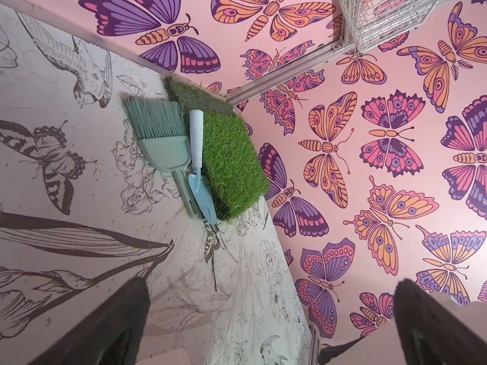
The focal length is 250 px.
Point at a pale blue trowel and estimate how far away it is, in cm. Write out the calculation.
Location: (196, 181)
Edge pixels: (191, 110), (204, 218)
Size in the image = sqrt((204 - 191)^2 + (218 - 110)^2) = 109 px
Real size: about 18.5 cm
Depth = focal length * real size / size in the image = 250 * 18.5 / 109 = 42.4 cm
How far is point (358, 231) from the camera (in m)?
0.762
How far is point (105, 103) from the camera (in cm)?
32.5
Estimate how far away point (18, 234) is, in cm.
19.8
